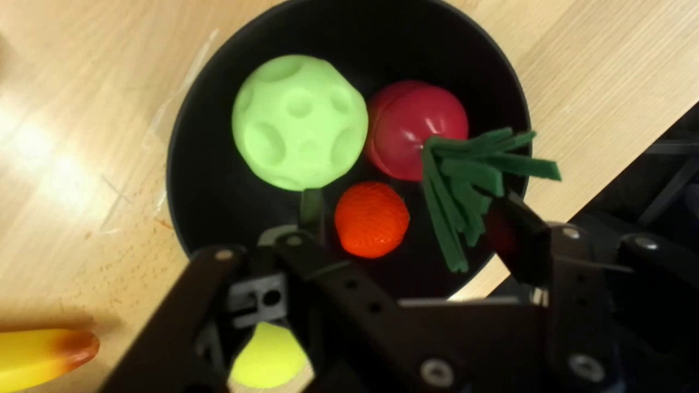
Two claims: the pale yellow-green fruit at <301, 123> is to the left of the crimson onion, or the pale yellow-green fruit at <301, 123> is to the right of the crimson onion, from the camera's view. Which direction appears in the true claim: left or right?
=> left
If a gripper meant to grasp the rightmost of the crimson onion or the pale yellow-green fruit at <301, 123> in the image slipped onto the other one, which did it end up grasping?
=> the pale yellow-green fruit
